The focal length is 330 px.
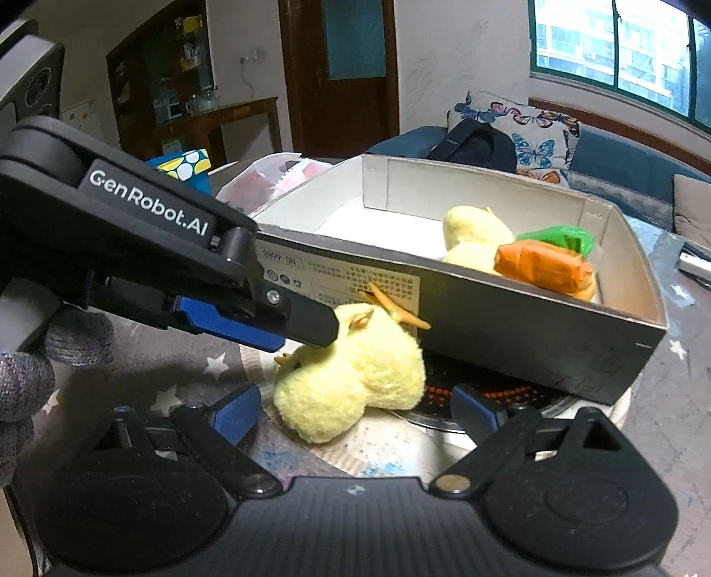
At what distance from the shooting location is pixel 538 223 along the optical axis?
287 mm

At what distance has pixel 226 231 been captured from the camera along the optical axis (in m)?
0.085

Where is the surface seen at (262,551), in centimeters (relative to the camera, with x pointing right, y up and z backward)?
(-1.4, -3.6, -3.8)

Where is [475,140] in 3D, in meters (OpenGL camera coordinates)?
(0.486, 0.677, -1.150)

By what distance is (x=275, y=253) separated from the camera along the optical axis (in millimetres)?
210

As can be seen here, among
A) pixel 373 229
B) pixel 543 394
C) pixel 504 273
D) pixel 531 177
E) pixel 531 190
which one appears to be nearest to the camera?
pixel 504 273

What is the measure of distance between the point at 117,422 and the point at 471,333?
169 mm

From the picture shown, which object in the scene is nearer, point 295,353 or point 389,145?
point 295,353

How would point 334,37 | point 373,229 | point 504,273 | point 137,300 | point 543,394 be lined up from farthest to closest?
point 334,37
point 373,229
point 543,394
point 504,273
point 137,300

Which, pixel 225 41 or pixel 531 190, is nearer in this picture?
pixel 531 190

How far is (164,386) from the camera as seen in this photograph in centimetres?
19.2

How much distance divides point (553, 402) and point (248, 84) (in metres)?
2.801

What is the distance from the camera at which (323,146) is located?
2381 mm

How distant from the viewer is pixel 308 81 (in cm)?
202.0

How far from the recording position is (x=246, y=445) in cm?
16.0

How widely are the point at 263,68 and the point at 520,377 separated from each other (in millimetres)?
2667

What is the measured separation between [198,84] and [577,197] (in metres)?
3.481

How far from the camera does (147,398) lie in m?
0.184

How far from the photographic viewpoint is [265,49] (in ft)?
5.971

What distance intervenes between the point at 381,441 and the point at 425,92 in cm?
205.2

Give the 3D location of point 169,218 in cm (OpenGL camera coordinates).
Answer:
(-4.7, 2.2, -7.1)

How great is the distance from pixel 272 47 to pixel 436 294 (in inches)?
101.46

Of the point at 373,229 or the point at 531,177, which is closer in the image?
the point at 373,229
